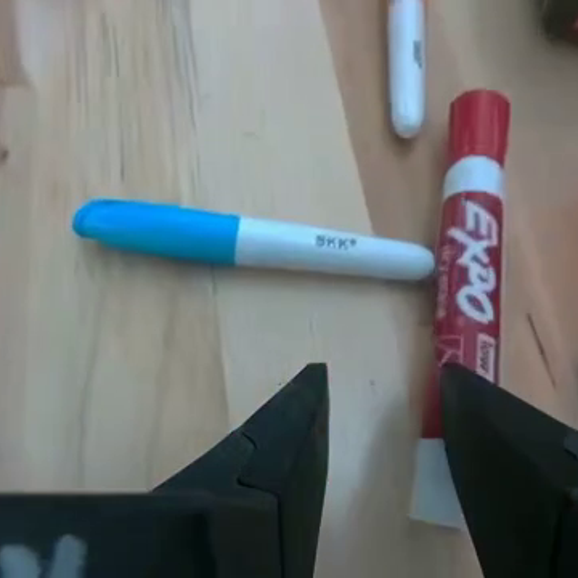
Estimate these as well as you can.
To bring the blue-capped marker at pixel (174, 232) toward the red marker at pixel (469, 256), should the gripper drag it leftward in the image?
no

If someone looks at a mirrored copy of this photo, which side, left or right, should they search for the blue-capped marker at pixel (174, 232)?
right

